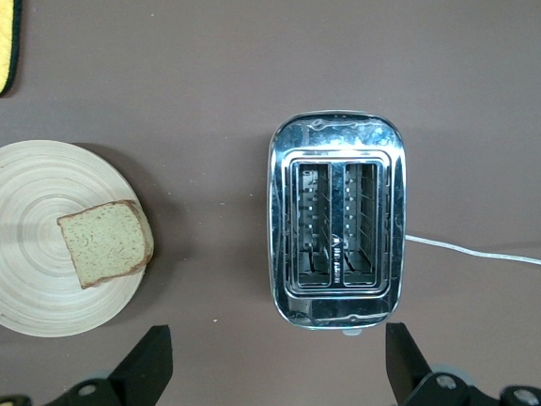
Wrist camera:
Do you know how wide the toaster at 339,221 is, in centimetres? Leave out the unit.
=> 15.4
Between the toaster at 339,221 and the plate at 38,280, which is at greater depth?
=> plate
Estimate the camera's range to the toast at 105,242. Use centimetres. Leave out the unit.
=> 54.0
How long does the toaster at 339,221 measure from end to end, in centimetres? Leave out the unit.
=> 24.9
